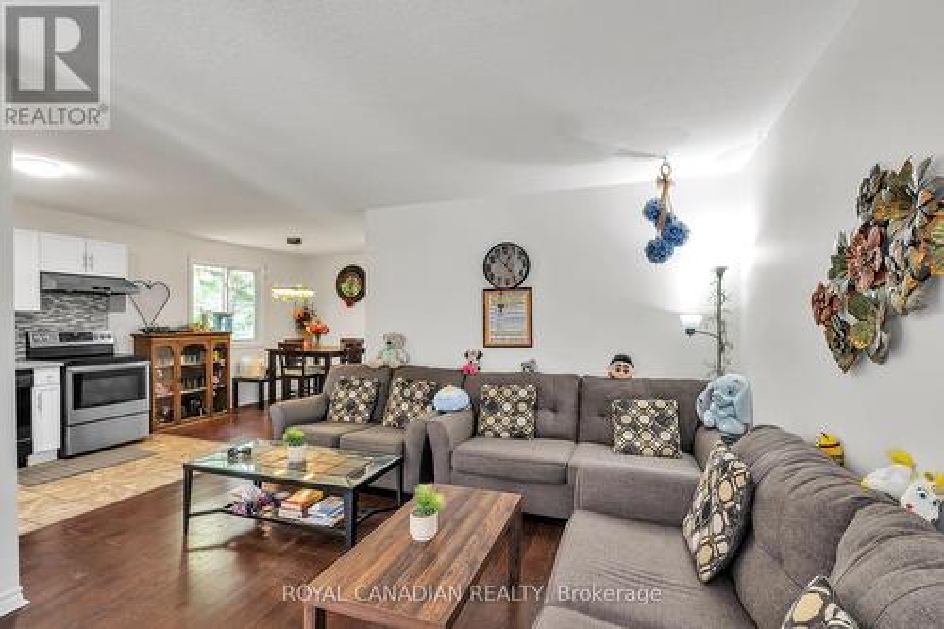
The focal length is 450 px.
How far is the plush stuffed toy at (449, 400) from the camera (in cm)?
337.7
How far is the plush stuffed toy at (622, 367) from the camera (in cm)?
347.3
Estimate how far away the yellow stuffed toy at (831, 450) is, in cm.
164.7
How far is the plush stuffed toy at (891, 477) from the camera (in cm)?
123.0
